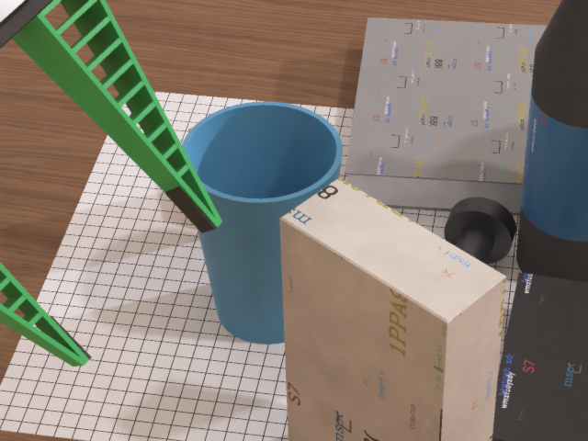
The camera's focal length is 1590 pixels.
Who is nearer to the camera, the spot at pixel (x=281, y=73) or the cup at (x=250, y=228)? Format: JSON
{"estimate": "cup at (x=250, y=228)"}
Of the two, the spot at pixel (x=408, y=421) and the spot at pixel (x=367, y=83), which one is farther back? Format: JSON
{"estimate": "spot at pixel (x=367, y=83)"}
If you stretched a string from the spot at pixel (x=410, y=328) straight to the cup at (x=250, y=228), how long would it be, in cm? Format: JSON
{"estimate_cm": 14.8}
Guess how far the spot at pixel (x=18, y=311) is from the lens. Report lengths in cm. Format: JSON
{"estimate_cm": 87.0}
